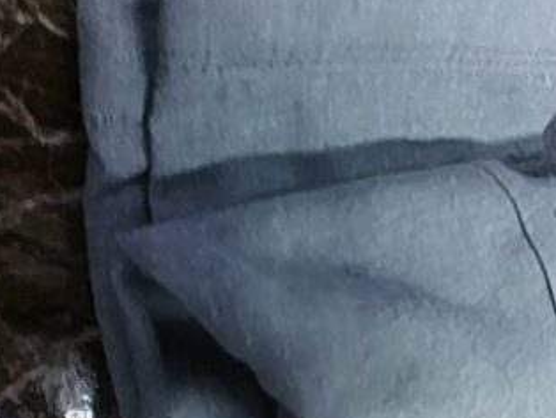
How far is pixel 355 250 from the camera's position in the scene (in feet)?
0.37

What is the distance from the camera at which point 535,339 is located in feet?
0.44

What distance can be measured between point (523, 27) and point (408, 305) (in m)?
0.09

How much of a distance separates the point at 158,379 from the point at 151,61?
0.186 feet

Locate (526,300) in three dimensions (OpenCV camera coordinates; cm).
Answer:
(5.9, 2.1, 13.4)

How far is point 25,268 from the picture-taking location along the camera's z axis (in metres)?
0.10

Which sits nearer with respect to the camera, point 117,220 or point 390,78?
point 117,220

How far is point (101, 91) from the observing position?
0.334 ft

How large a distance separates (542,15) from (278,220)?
0.362ft

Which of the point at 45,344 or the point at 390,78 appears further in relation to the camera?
the point at 390,78

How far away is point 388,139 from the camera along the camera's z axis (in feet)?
0.45

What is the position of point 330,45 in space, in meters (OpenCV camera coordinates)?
(0.010, -0.034, 0.121)

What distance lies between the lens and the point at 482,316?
0.415ft

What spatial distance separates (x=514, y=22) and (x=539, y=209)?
54 mm

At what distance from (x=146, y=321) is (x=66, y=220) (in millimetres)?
24

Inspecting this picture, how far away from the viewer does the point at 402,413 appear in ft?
0.37

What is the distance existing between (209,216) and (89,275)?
0.03 meters

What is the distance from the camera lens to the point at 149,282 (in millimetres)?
106

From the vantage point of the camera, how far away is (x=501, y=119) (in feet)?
0.52

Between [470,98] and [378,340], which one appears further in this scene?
[470,98]

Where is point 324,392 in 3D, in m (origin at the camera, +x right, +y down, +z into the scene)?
(0.008, 0.032, 0.103)
